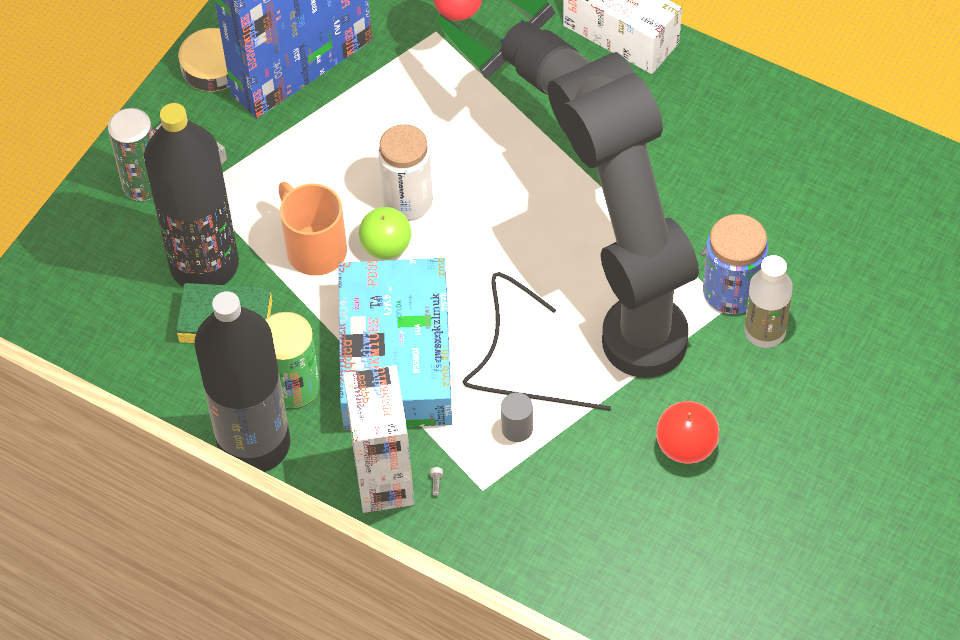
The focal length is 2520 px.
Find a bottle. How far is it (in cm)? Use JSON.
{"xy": [191, 200], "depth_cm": 298.5}
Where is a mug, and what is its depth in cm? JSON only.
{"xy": [312, 228], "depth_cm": 319.3}
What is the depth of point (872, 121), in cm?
326.7
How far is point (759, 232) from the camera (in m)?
3.03
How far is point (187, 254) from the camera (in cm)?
308.1
